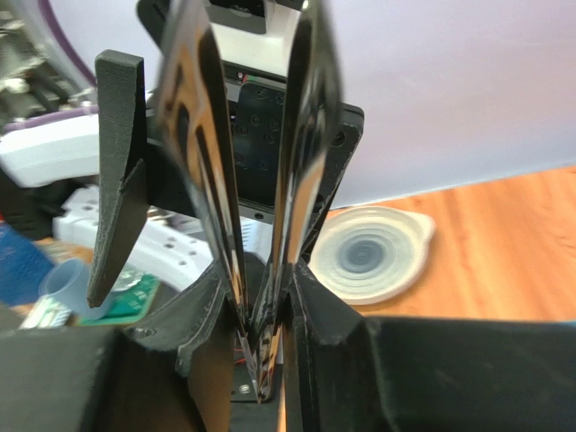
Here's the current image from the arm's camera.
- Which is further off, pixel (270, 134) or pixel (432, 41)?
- pixel (432, 41)
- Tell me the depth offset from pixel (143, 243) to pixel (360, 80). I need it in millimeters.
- 173 mm
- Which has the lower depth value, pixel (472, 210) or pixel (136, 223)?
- pixel (136, 223)
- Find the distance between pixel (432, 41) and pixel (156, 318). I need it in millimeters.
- 606 mm
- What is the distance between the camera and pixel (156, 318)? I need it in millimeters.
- 80 mm
